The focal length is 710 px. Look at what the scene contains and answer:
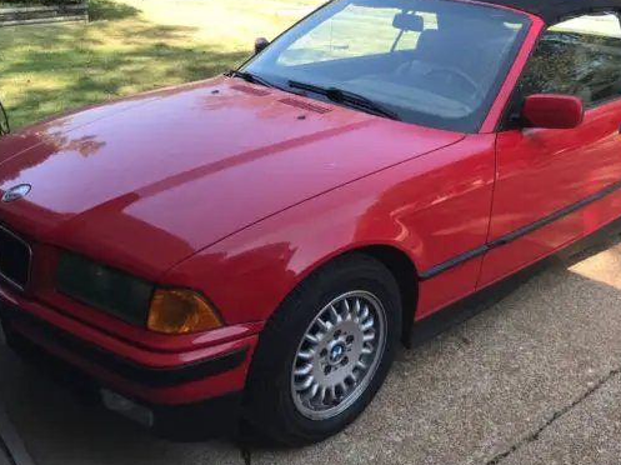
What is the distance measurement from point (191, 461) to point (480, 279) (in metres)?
1.45

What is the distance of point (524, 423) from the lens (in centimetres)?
289

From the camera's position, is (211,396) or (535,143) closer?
(211,396)

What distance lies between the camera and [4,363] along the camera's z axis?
3165mm

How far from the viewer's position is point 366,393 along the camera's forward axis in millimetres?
2841

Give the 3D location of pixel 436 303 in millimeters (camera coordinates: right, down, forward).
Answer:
(533, 298, 2972)

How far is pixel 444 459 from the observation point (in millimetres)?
2679

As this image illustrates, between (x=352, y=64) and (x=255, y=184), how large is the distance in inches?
53.8

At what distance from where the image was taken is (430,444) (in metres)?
2.75

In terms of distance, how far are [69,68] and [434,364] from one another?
711 cm

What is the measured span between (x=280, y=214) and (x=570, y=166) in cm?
174

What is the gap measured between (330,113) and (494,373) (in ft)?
4.58

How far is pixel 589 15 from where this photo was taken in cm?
369

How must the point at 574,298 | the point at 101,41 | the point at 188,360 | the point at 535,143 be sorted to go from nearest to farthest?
the point at 188,360 → the point at 535,143 → the point at 574,298 → the point at 101,41

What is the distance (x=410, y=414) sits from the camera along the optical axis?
9.61 ft

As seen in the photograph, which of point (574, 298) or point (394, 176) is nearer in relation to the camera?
point (394, 176)

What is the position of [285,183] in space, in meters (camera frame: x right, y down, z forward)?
(-0.09, -0.17, 2.48)

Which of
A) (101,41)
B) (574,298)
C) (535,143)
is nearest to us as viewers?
(535,143)

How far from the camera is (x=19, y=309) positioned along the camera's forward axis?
2.42 meters

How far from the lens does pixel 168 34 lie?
38.7 feet

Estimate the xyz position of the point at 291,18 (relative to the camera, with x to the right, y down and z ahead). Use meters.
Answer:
(-0.39, -4.43, 14.55)

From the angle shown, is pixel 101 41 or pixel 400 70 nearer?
pixel 400 70

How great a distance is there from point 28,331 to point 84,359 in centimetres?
28
